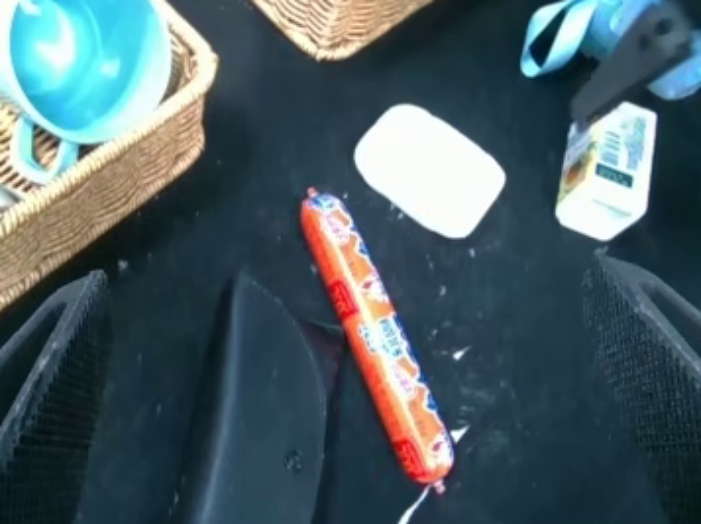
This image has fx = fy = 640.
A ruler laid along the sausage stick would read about 17 cm.
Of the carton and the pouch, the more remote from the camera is the carton.
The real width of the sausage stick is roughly 3 cm.
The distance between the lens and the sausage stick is 33 cm.
